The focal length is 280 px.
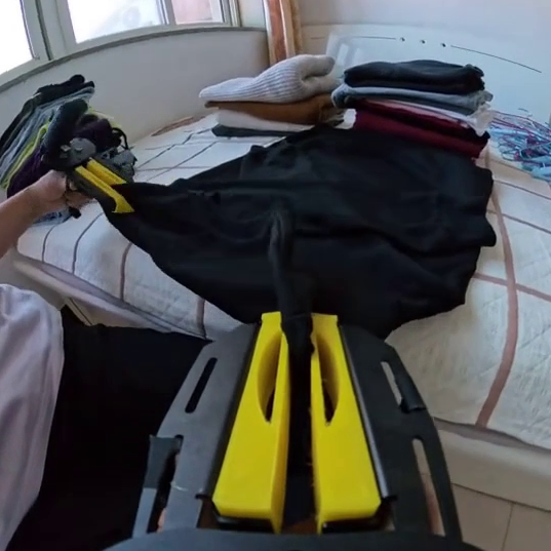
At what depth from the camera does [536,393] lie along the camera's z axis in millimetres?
197

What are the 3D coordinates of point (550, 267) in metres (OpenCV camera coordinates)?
(0.374, -0.041, 0.288)

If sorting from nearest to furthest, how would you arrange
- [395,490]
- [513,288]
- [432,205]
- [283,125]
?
[395,490] < [513,288] < [432,205] < [283,125]

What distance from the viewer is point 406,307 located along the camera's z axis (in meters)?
0.27

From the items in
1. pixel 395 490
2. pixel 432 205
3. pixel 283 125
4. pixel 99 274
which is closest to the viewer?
pixel 395 490

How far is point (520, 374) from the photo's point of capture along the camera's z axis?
0.683 ft

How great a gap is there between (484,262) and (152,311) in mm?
481

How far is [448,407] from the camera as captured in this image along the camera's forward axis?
9.52 inches

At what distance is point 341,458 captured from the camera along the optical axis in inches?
2.32

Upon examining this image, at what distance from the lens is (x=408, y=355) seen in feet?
0.87

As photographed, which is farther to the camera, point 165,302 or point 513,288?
point 165,302

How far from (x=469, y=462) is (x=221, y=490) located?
0.36m

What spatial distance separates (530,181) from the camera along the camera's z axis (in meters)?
0.54

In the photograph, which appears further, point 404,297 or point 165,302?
point 165,302

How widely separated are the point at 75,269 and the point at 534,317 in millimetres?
773

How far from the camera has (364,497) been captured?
49mm

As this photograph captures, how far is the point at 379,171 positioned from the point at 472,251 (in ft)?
0.87

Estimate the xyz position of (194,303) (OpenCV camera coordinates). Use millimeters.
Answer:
(-112, 35, 389)

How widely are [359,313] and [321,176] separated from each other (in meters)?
0.30

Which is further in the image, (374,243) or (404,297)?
(374,243)

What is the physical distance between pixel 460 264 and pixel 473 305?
56 millimetres

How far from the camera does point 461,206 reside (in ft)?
1.15

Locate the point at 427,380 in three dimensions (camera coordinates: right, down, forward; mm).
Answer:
(157, 101, 254)
